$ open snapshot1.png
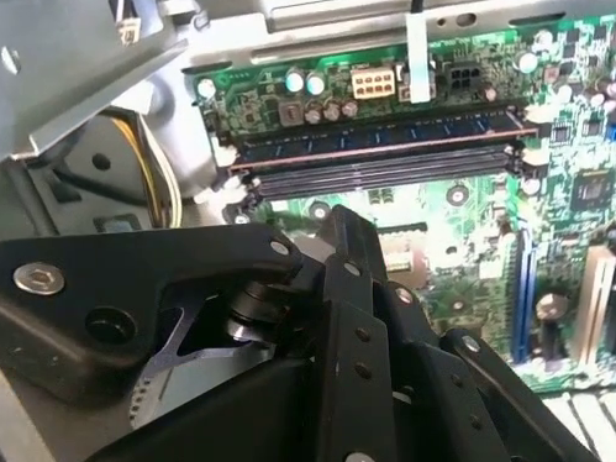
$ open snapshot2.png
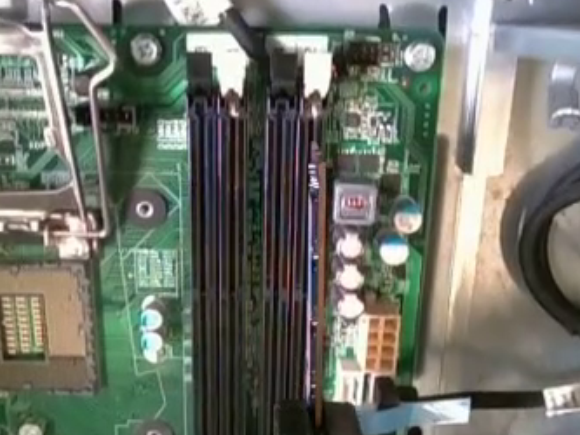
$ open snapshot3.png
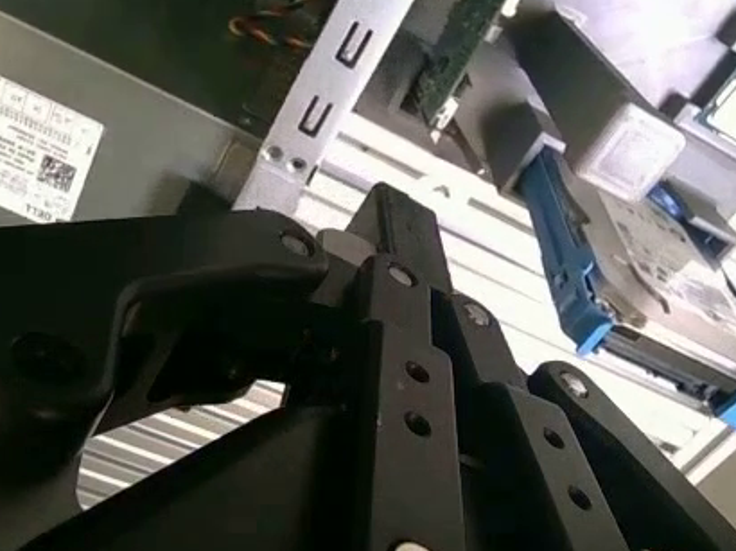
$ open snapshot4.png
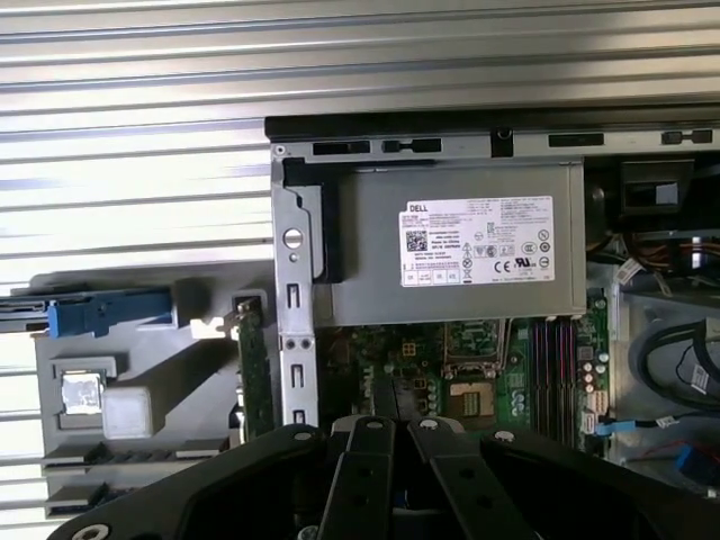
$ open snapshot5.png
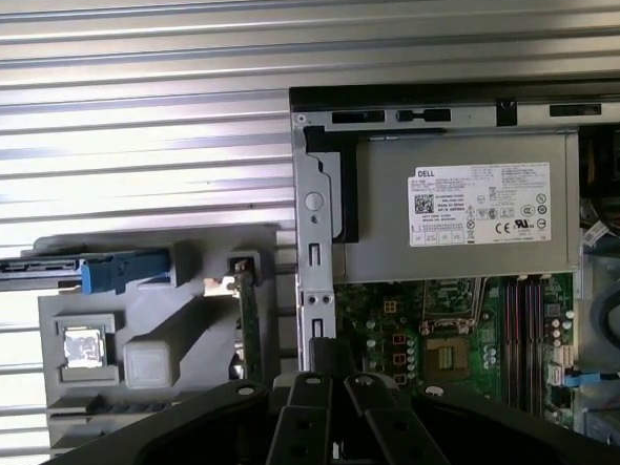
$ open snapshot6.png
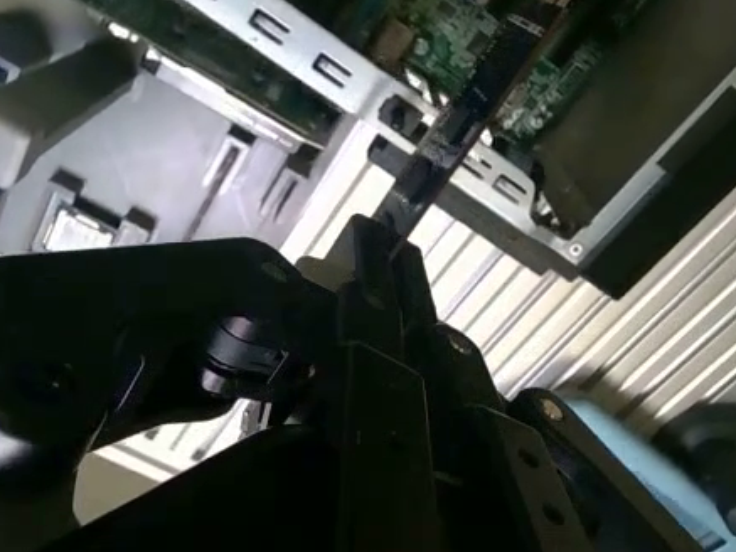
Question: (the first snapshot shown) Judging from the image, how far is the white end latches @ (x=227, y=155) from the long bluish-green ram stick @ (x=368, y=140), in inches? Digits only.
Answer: 2.6

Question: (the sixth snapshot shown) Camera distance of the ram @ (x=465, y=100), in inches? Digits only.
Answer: 5.7

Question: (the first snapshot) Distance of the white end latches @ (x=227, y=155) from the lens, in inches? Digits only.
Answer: 9.2

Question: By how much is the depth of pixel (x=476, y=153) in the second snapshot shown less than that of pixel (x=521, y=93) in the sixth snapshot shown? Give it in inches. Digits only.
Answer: 6.2

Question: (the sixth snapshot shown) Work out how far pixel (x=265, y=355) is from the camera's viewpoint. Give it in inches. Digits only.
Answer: 4.1

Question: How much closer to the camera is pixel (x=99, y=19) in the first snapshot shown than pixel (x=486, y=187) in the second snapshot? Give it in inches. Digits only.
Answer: 1.8

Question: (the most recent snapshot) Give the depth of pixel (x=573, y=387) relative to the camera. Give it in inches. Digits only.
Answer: 18.6

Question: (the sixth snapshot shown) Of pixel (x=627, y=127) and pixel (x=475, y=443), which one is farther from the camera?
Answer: pixel (x=627, y=127)

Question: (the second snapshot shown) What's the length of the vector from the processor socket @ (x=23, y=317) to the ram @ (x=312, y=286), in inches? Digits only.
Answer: 3.4

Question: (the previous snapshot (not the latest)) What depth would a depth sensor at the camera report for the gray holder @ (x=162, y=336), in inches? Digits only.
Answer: 9.7

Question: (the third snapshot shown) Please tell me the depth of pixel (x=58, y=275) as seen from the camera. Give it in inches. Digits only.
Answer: 3.2

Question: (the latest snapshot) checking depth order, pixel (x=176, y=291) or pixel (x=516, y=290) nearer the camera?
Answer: pixel (x=176, y=291)

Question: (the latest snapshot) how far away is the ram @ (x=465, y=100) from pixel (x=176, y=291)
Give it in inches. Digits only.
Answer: 3.1

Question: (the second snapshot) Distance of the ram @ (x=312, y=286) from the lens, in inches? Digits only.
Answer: 7.5

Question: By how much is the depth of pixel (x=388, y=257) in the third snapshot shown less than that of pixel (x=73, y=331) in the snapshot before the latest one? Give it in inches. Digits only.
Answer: 9.0

